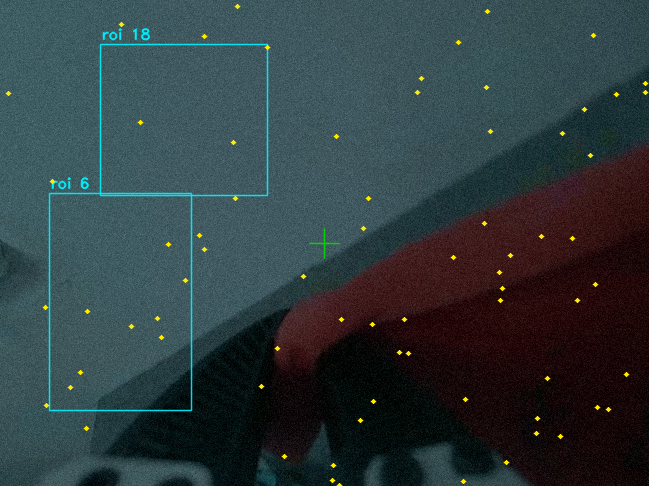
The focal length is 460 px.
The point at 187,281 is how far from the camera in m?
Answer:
0.577
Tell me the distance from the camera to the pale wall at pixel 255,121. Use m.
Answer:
0.475
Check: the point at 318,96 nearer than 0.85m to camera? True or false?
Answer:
True.
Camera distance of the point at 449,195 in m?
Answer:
0.579
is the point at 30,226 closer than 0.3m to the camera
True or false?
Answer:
False.
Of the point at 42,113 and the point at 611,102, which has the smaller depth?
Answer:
point at 42,113
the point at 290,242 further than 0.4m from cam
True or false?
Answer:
True.
